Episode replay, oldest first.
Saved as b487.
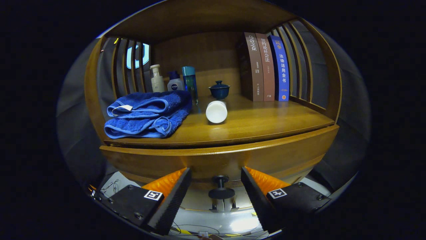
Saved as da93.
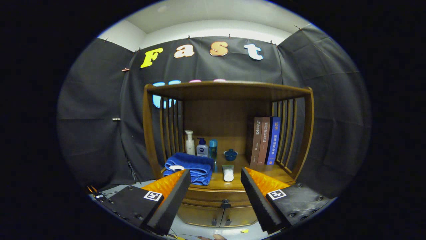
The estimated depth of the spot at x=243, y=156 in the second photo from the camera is 597mm.
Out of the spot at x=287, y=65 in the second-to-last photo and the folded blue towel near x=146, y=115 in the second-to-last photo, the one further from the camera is the spot at x=287, y=65 in the second-to-last photo.
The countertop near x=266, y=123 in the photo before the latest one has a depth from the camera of 169mm.
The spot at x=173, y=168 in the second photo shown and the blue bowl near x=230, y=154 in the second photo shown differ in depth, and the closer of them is the spot at x=173, y=168 in the second photo shown.
